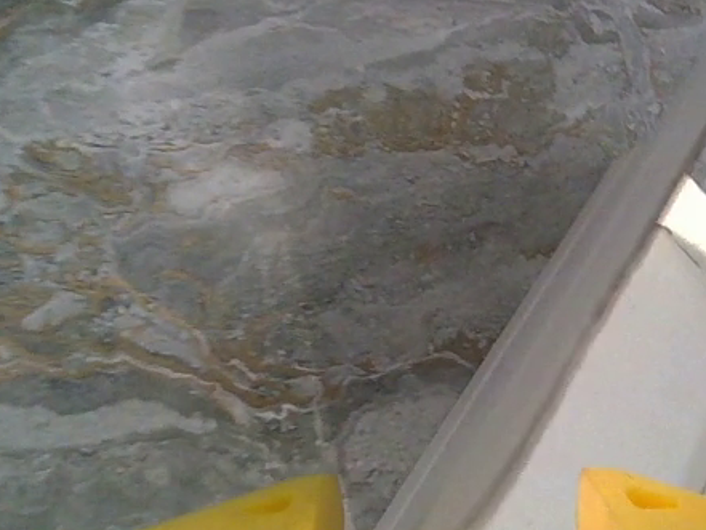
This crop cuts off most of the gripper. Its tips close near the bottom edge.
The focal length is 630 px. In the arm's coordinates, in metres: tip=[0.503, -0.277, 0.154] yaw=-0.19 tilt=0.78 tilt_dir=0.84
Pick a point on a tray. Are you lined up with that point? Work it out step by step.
Tray: at (649, 381)
Going straight down, the gripper lands at: (277, 447)
Error right in the picture ≈ 0.163 m
Error up in the picture ≈ 0.023 m
Picture right, in the arm's axes = (cos(yaw), sin(yaw)) = (cos(-0.19), sin(-0.19)) = (0.982, -0.189)
Picture up, in the arm's axes = (-sin(yaw), cos(yaw)) = (0.189, 0.982)
Move = error right × picture right + error up × picture up = 0.163 × (0.982, -0.189) + 0.023 × (0.189, 0.982) = (0.164, -0.008) m
Target = tip + move = (0.503, -0.277) + (0.164, -0.008) = (0.667, -0.285) m
Length of the move = √(0.164² + (-0.008)²) = 0.164 m
Lined up (within 0.02 m)? 0.164 ≥ 0.02, so no
